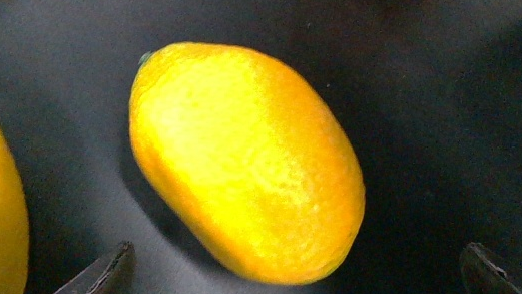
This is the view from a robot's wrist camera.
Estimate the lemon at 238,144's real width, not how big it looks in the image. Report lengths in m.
Around 0.050 m.

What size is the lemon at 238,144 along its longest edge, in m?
Around 0.076 m.

